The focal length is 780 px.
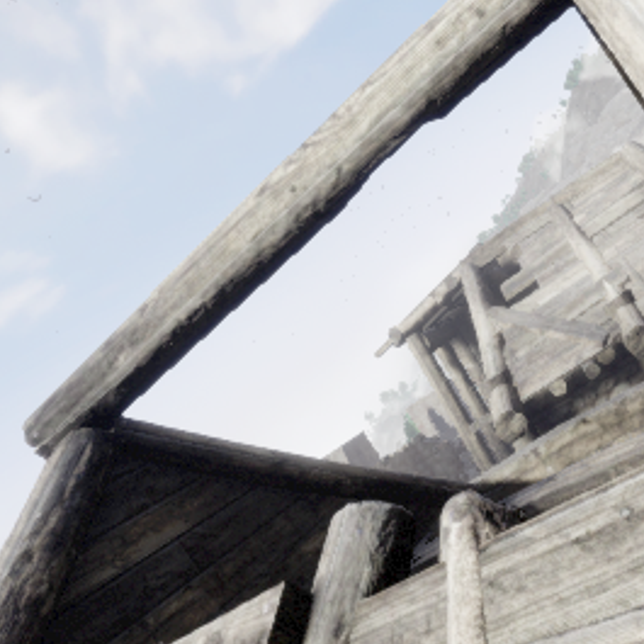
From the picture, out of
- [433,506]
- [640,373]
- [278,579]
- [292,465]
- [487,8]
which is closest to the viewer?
[487,8]

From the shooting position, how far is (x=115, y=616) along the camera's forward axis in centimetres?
537

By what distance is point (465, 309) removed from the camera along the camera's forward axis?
22689 mm

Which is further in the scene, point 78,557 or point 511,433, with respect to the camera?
point 511,433

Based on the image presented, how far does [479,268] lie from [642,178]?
4.33 m

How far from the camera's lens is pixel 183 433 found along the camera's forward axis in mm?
6604

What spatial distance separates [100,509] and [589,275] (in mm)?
10635

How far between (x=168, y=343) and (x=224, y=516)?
175 centimetres

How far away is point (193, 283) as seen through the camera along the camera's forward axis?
5.25 meters

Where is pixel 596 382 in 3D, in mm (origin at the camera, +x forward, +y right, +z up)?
(12560, 4659, -1025)

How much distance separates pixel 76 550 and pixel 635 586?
4336 mm

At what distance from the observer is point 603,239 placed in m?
14.6

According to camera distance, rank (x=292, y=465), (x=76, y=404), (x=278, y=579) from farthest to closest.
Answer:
(x=292, y=465)
(x=278, y=579)
(x=76, y=404)

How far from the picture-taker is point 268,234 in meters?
4.90

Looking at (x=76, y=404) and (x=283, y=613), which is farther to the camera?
(x=76, y=404)

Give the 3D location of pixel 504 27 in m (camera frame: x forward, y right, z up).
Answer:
(3.89, 0.95, 1.53)

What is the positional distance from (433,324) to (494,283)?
8.49 feet

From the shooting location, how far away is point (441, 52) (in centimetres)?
406

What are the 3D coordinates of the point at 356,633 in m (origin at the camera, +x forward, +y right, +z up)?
(2.30, 0.11, -0.89)

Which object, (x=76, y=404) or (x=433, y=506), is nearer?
(x=76, y=404)

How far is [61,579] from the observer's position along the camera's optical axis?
202 inches

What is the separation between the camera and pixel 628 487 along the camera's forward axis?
6.30 ft

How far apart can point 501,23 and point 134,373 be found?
3.41 m
